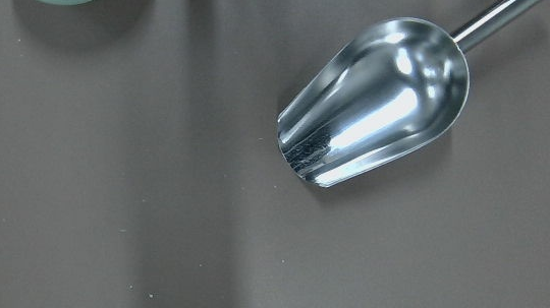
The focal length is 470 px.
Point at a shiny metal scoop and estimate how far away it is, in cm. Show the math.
Position in the image: (377, 102)
Endpoints: (395, 19), (449, 127)
Size in the image = √((449 - 395)² + (127 - 19)²) = 121 px
Actual size ≈ 9.2 cm
Depth = focal length × actual size / size in the image = 470 × 9.2 / 121 = 35.7 cm
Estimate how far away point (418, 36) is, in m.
0.35
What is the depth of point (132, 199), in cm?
41.4
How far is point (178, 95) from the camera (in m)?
0.41
